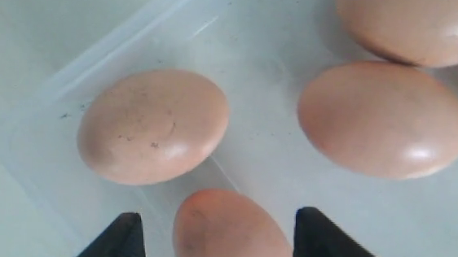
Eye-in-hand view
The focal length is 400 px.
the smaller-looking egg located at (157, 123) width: 56 mm
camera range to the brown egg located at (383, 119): 134 mm
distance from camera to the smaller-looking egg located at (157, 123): 137 mm
